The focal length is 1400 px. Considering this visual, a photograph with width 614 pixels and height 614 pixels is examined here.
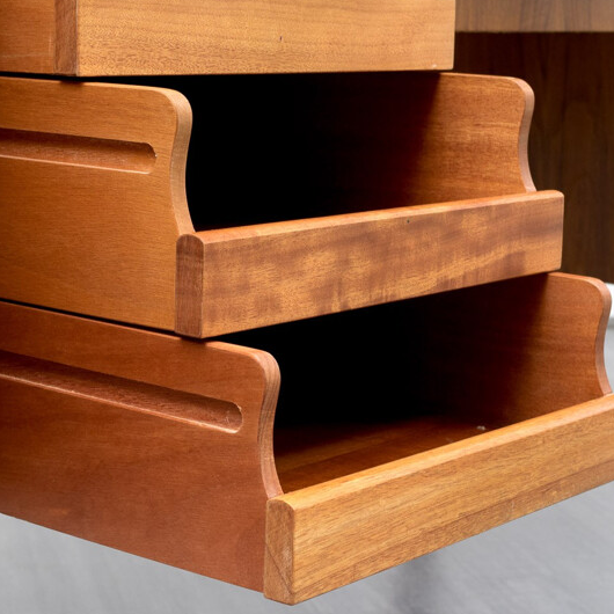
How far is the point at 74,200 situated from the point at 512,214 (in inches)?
13.7

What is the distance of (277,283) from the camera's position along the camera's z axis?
2.73ft

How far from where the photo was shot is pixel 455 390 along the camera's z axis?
1174mm

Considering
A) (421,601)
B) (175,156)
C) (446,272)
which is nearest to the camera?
(175,156)

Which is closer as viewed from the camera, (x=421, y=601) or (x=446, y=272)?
(x=446, y=272)

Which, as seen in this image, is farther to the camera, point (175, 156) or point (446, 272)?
point (446, 272)

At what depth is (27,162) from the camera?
84cm

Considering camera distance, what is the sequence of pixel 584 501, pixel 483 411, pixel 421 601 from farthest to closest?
pixel 584 501
pixel 421 601
pixel 483 411

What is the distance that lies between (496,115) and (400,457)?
0.88 feet

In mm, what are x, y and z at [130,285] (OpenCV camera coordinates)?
(-102, -12, 806)

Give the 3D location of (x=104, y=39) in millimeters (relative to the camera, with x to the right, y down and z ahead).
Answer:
(-117, -154, 803)

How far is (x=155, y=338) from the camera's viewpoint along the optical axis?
2.64 feet

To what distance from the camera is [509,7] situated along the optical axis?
1.34 m

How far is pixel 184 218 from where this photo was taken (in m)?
0.78

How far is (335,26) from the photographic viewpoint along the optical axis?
37.3 inches

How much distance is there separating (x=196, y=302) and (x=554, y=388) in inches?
16.1

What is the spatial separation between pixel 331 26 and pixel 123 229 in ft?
0.78

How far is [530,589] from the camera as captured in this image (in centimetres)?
180

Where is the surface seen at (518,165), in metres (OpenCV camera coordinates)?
(0.16, -0.11, 1.05)

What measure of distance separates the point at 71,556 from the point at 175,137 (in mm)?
1223

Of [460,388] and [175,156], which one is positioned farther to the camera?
[460,388]

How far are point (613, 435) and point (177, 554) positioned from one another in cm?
36

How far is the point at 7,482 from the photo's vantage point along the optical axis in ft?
2.97
